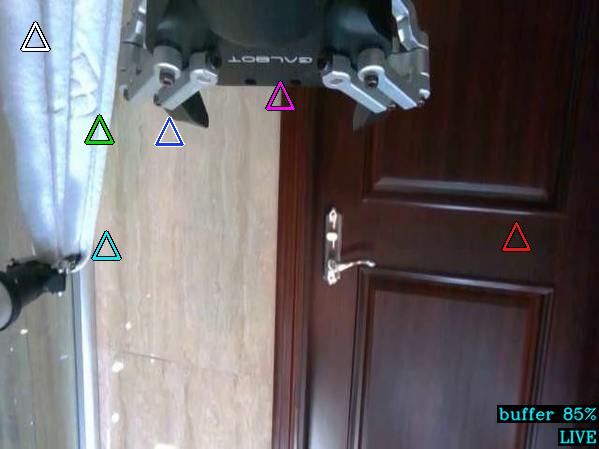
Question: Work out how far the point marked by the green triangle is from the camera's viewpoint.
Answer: Approx. 56.5 centimeters

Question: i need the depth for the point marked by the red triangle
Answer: Approx. 68.3 centimeters

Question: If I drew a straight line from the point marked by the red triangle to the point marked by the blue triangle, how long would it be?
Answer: Approx. 81.6 centimeters

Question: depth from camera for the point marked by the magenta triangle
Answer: Approx. 65.6 centimeters

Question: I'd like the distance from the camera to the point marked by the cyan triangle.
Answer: Approx. 77.2 centimeters

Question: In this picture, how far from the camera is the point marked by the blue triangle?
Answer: Approx. 71.0 centimeters

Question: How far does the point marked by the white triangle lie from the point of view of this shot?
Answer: Approx. 46.0 centimeters

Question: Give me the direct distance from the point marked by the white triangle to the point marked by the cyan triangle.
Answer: Approx. 41.3 centimeters

